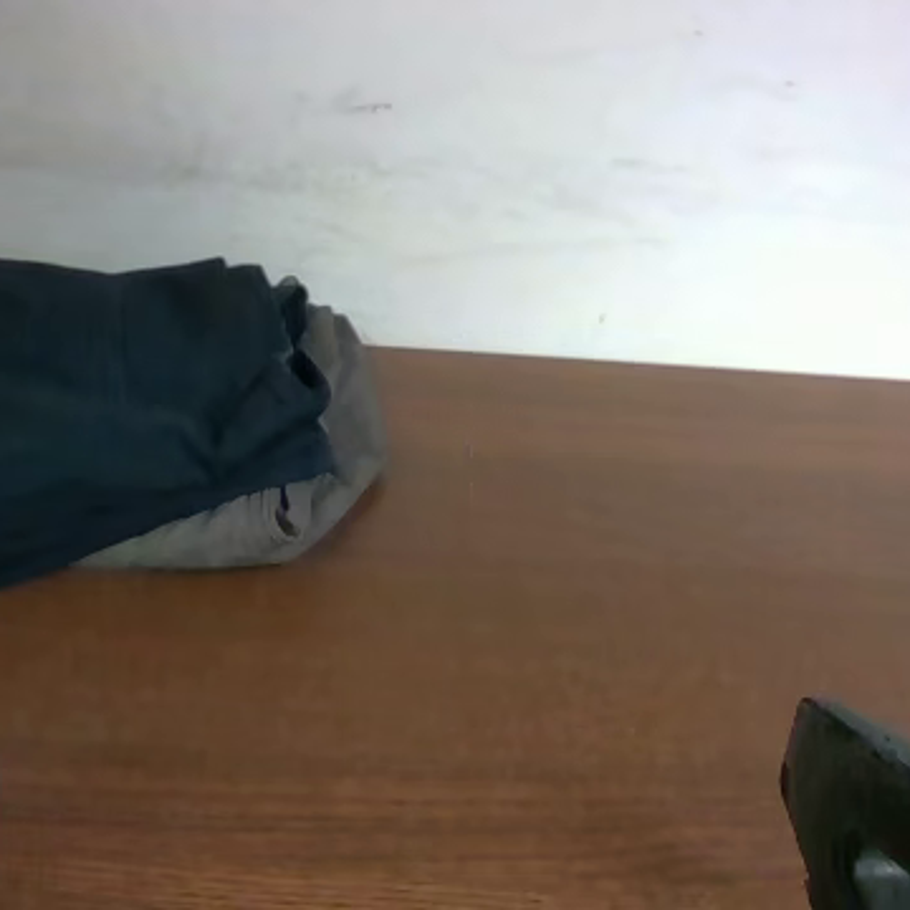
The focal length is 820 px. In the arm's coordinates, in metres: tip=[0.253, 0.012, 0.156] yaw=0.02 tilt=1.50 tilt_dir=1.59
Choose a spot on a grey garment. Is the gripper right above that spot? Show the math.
Grey garment: pixel (259, 529)
Spot straight below the gripper: below the picture
Offset right in the picture ≈ -0.051 m
Offset up in the picture ≈ 0.238 m
Picture right, in the arm's axes = (cos(yaw), sin(yaw)) = (cos(0.02), sin(0.02)) = (1.000, 0.020)
Picture up, in the arm's axes = (-sin(yaw), cos(yaw)) = (-0.020, 1.000)
Move = offset right × picture right + offset up × picture up = -0.051 × (1.000, 0.020) + 0.238 × (-0.020, 1.000) = (-0.056, 0.237) m
Target = tip + move = (0.253, 0.012) + (-0.056, 0.237) = (0.197, 0.249) m
Length of the move = √((-0.056)² + 0.237²) = 0.244 m
Lined up (within 0.02 m)? 0.244 ≥ 0.02, so no
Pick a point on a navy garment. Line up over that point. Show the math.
Navy garment: pixel (56, 405)
Spot straight below the gripper: below the picture
Offset right in the picture ≈ -0.158 m
Offset up in the picture ≈ 0.292 m
Picture right, in the arm's axes = (cos(yaw), sin(yaw)) = (cos(0.02), sin(0.02)) = (1.000, 0.020)
Picture up, in the arm's axes = (-sin(yaw), cos(yaw)) = (-0.020, 1.000)
Move = offset right × picture right + offset up × picture up = -0.158 × (1.000, 0.020) + 0.292 × (-0.020, 1.000) = (-0.164, 0.289) m
Target = tip + move = (0.253, 0.012) + (-0.164, 0.289) = (0.089, 0.301) m
Length of the move = √((-0.164)² + 0.289²) = 0.332 m
Lined up before the move (within 0.02 m)? 0.332 ≥ 0.02, so no
